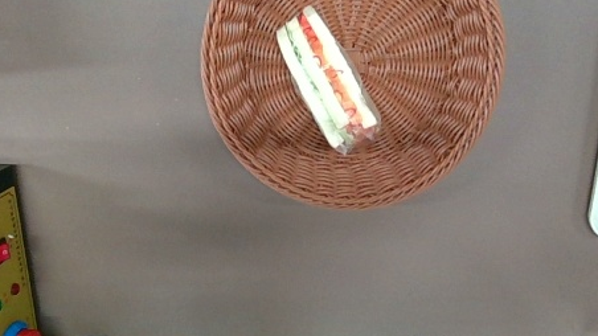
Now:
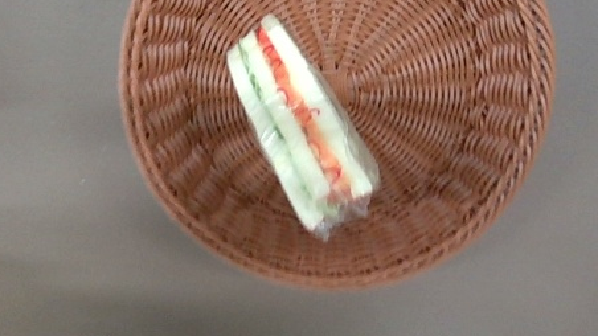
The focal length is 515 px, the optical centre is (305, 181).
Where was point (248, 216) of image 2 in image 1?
[281, 154]
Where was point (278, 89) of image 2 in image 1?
[314, 56]
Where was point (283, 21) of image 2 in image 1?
[318, 11]
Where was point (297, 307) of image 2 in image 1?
[312, 231]
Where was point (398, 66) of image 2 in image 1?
[397, 48]
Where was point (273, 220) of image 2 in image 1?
[299, 159]
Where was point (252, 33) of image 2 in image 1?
[295, 18]
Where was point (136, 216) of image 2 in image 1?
[196, 153]
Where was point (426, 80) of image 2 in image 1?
[417, 59]
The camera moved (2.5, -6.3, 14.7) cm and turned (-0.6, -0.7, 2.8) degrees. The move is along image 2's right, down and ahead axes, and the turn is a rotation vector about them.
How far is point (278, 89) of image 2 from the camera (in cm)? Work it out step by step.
Same point in image 1: (314, 56)
Lens distortion: small
Corrected for the turn = (314, 56) rotated by (0.6, 0.7, -2.8) degrees = (314, 50)
Parallax in y = 50 - 89 = -39 px
Pixels from centre = 50 - 181 = -131 px
Depth = (focal length * move down - pixels from centre * move ahead) / parallax = (515 * (-6.3) - (-131) * 14.7) / (-39) = (-3244.5 - (-1925.7)) / (-39) = -1318.8 / (-39) = 33.8 cm
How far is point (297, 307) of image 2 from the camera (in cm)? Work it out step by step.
Same point in image 1: (312, 231)
Lens distortion: small
Corrected for the turn = (312, 231) rotated by (0.6, 0.7, -2.8) degrees = (321, 225)
Parallax in y = 225 - 307 = -82 px
Pixels from centre = 225 - 181 = 44 px
Depth = (focal length * move down - pixels from centre * move ahead) / parallax = (515 * (-6.3) - 44 * 14.7) / (-82) = (-3244.5 - 646.8) / (-82) = -3891.3 / (-82) = 47.5 cm
